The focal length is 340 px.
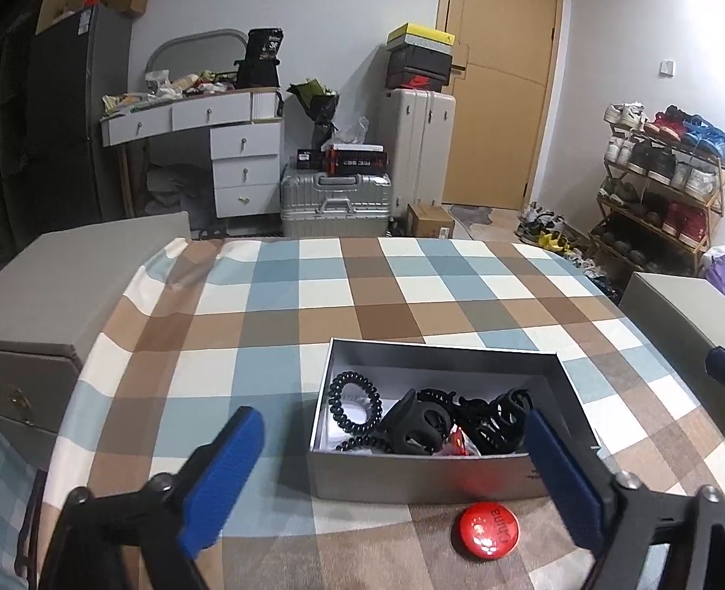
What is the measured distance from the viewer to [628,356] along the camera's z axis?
1.088 feet

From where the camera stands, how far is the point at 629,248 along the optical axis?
4.069ft

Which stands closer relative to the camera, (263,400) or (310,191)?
(263,400)

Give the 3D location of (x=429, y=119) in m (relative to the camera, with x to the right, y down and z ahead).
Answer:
(0.302, -0.846, 1.453)

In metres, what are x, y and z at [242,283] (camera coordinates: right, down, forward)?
(-0.158, -0.017, 0.427)

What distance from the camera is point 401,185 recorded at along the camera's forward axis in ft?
5.305

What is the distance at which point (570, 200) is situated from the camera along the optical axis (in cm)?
193.2

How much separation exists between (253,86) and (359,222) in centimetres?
85.9

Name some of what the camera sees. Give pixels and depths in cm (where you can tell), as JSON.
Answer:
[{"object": "checked tablecloth", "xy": [393, 285], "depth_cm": 44.1}, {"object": "red badge", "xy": [485, 529], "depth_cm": 16.9}, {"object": "grey box", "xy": [421, 475], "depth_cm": 17.3}, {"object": "coil tie", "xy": [355, 403]}]

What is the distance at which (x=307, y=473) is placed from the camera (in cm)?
21.6

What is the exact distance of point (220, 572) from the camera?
0.473 ft

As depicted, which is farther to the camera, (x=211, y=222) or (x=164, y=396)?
(x=211, y=222)

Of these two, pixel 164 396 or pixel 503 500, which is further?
pixel 164 396

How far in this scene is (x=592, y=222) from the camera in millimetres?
1746

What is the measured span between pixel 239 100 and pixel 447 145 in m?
1.026

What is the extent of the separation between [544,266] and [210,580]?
614mm

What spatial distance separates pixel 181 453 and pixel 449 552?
0.679 ft

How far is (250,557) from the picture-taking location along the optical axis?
0.157 m
